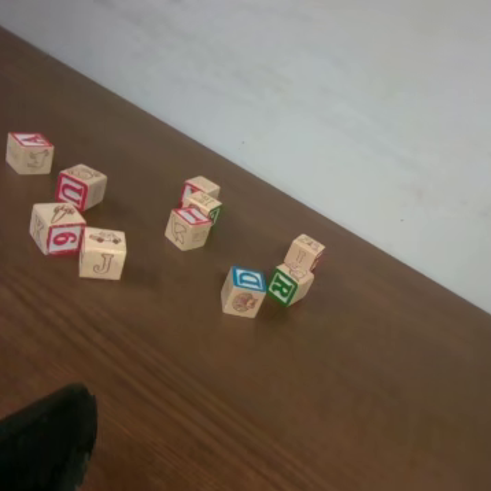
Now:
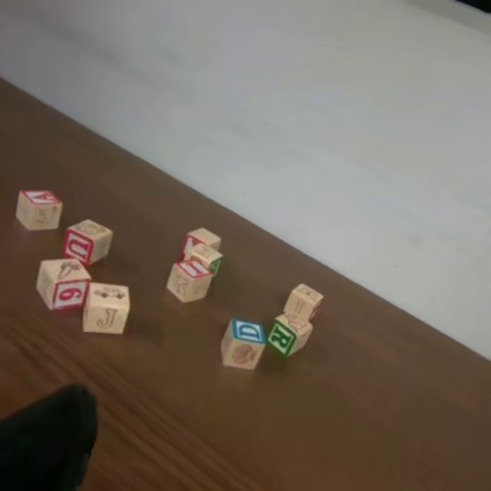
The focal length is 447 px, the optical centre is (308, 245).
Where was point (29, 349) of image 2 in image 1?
[24, 293]
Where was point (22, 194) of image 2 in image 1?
[11, 136]
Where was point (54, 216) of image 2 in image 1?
[45, 159]
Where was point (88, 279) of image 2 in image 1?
[83, 223]
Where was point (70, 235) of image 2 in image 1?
[63, 179]
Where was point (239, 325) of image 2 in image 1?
[239, 273]
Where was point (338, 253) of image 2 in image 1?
[339, 204]
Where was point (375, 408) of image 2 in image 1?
[376, 357]
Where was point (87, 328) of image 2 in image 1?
[83, 273]
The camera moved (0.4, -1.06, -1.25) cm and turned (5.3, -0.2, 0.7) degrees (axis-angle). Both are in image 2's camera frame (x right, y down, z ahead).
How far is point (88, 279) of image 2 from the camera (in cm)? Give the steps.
Match in image 1: (83, 223)
Lens distortion: small
With the camera's turn undone = (83, 223) rotated by (-5.3, 0.2, -0.7) degrees = (85, 267)
Shift in y = 267 - 279 = -12 px
Pixels from centre = 267 - 245 = 22 px
Depth = (focal length * move down - pixels from centre * move ahead) / shift = (447 * (-1.06) - 22 * (-1.25)) / (-12) = (-473.82 - (-27.5)) / (-12) = -446.32 / (-12) = 37.2 cm
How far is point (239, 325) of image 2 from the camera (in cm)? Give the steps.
Match in image 1: (239, 273)
Lens distortion: small
With the camera's turn undone = (239, 273) rotated by (-5.3, 0.2, -0.7) degrees = (241, 316)
Shift in y = 316 - 325 = -9 px, too small to triangulate
Estimated depth ≈ 39.9 cm
